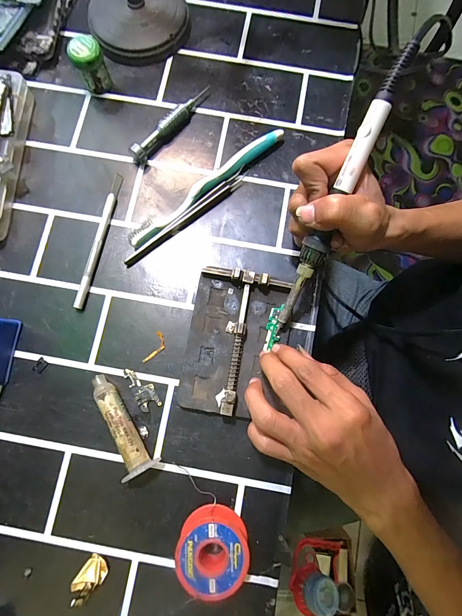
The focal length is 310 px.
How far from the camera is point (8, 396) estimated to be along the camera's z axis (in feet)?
0.894

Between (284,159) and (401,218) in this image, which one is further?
(284,159)

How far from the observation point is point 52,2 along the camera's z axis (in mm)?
348

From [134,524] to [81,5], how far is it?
546 millimetres

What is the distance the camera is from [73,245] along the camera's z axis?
1.000ft

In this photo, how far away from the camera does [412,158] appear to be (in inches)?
48.29

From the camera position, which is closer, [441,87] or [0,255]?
[0,255]

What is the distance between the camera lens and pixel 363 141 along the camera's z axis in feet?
0.701

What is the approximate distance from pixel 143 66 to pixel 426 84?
57.50 inches

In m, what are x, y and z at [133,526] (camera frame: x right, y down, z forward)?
(-0.081, 0.183, 0.246)

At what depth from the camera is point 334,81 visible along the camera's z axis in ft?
1.149

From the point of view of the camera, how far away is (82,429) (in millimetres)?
264

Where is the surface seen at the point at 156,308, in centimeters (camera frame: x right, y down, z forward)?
(-7.0, 0.2, 29.0)

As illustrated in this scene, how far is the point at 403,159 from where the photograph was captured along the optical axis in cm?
120.9

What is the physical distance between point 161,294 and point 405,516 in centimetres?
27.3

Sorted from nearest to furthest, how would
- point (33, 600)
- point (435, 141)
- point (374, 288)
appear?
point (33, 600)
point (374, 288)
point (435, 141)

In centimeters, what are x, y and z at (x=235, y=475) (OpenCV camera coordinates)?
(0.4, 14.4, 25.5)

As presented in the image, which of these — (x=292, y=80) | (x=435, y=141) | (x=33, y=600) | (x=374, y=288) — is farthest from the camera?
(x=435, y=141)

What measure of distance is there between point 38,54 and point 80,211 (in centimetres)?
18.0

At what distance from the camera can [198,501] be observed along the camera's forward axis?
0.249 metres

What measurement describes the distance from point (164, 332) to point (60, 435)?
12.6 centimetres

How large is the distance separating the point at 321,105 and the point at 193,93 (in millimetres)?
140

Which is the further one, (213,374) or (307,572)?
(307,572)
